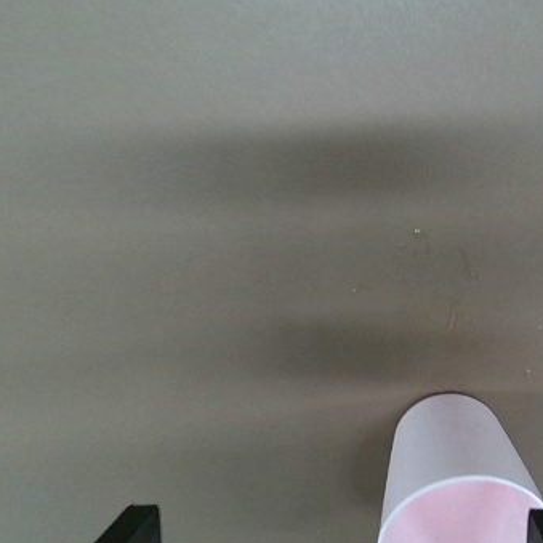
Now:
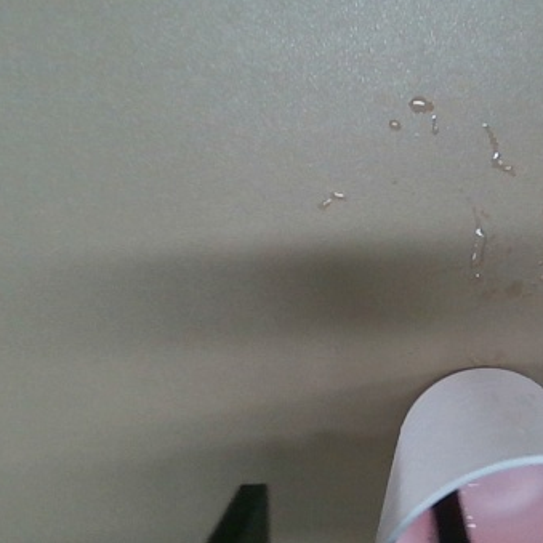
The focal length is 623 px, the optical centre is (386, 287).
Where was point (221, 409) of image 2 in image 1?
[281, 410]
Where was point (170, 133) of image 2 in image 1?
[256, 246]
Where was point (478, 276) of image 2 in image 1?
[449, 336]
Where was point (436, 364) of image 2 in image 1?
[420, 387]
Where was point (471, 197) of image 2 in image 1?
[448, 290]
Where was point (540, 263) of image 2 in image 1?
[490, 330]
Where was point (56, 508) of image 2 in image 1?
[172, 466]
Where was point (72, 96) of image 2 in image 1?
[194, 222]
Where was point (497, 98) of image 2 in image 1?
[467, 232]
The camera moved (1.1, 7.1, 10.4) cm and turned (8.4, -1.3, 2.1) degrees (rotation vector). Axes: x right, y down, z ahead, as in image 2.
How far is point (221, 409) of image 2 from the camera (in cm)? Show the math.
Match in image 1: (281, 410)
Lens distortion: small
With the camera's turn undone = (281, 410) rotated by (-8.4, 1.3, -2.1) degrees = (298, 512)
Parallax in y = 512 − 409 = 103 px
Pixels from centre = 512 − 287 = 225 px
Depth = (focal length × move down − pixels from centre × move ahead) / parallax = (623 × 7.1 − 225 × 10.4) / 103 = (4423.3 − 2340) / 103 = 2083.3 / 103 = 20.2 cm
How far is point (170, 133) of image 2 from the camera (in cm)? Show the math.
Match in image 1: (256, 246)
Lens distortion: small
With the camera's turn undone = (256, 246) rotated by (-8.4, 1.3, -2.1) degrees = (271, 342)
Parallax in y = 342 − 133 = 209 px
Pixels from centre = 342 − 287 = 55 px
Depth = (focal length × move down − pixels from centre × move ahead) / parallax = (623 × 7.1 − 55 × 10.4) / 209 = (4423.3 − 572) / 209 = 3851.3 / 209 = 18.4 cm
